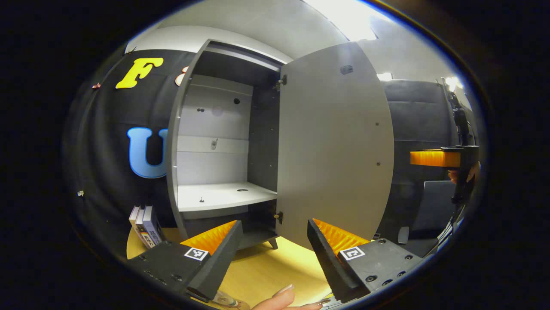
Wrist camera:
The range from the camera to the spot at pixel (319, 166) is 35.7 cm.
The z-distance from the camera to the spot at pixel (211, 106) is 58.7 cm.
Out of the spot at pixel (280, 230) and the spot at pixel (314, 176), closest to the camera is the spot at pixel (314, 176).
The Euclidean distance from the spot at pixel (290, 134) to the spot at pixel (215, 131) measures 37.5 cm.
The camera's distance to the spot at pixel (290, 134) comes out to 45.0 cm.
